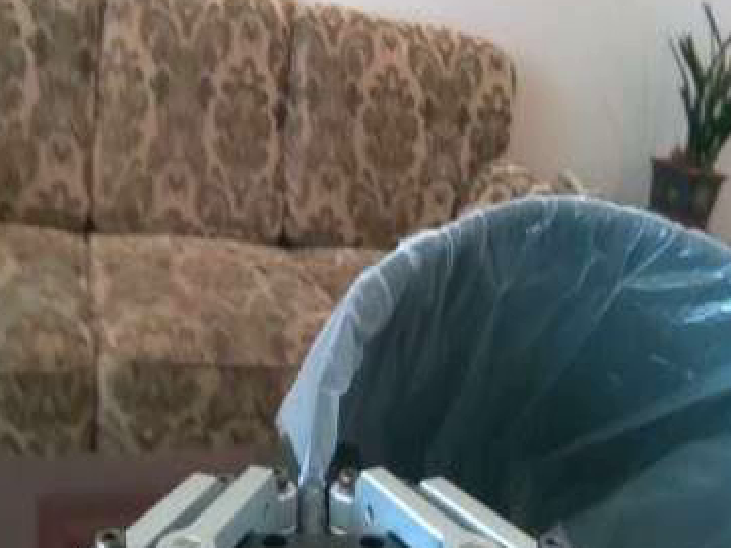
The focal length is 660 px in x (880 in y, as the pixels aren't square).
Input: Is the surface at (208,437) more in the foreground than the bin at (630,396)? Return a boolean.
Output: False
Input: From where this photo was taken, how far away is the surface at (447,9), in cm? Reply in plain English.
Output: Along the camera's viewing axis, the surface at (447,9) is 233.8 centimetres out.
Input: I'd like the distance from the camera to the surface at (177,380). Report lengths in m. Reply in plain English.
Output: The distance from the camera to the surface at (177,380) is 1.206 metres.
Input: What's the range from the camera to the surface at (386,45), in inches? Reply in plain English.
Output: Seen from the camera, the surface at (386,45) lies at a depth of 77.0 inches.
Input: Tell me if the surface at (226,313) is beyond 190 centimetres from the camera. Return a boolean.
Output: False
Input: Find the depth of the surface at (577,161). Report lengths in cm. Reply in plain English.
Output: The surface at (577,161) appears at a camera distance of 266.3 centimetres.
